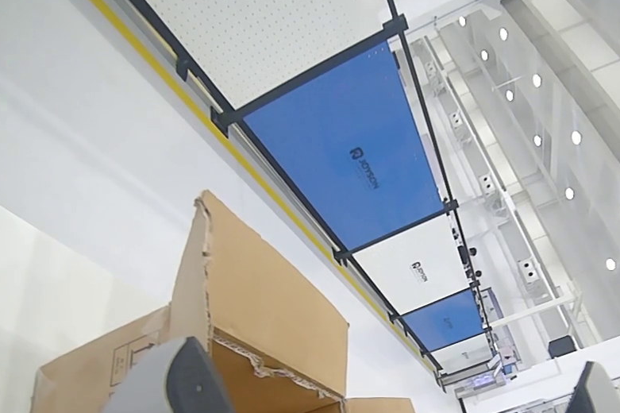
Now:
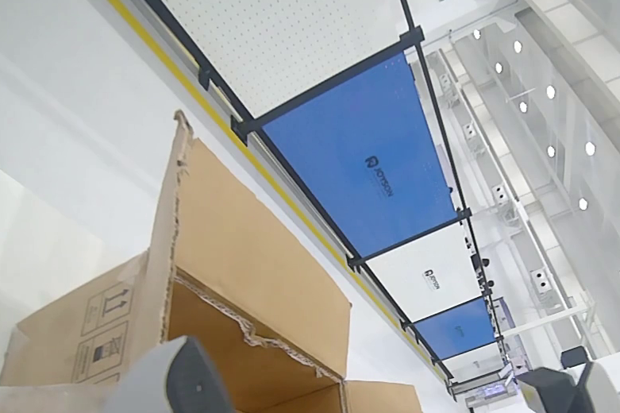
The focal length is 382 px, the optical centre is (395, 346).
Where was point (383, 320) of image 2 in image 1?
[371, 313]
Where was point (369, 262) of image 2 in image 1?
[356, 255]
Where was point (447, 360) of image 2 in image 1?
[436, 352]
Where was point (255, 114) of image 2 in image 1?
[235, 105]
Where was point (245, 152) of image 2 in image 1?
[227, 144]
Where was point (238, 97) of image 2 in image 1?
[218, 87]
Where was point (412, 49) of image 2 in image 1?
[395, 38]
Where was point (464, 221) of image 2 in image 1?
[451, 212]
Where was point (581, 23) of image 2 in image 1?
[567, 10]
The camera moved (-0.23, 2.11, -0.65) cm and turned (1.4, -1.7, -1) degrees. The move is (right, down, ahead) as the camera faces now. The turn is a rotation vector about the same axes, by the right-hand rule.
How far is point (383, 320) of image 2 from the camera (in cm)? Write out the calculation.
In image 1: (371, 313)
Lens distortion: small
With the camera's turn undone = (371, 313) rotated by (-1.4, 1.7, 1) degrees = (383, 322)
Disparity in y = 322 - 320 = 2 px, too small to triangulate
Depth by eye ~ 382.3 cm
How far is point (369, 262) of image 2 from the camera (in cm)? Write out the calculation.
In image 1: (356, 255)
Lens distortion: small
With the camera's turn undone = (356, 255) rotated by (-1.4, 1.7, 1) degrees = (369, 264)
Disparity in y = 264 - 262 = 2 px, too small to triangulate
Depth by eye ~ 336.7 cm
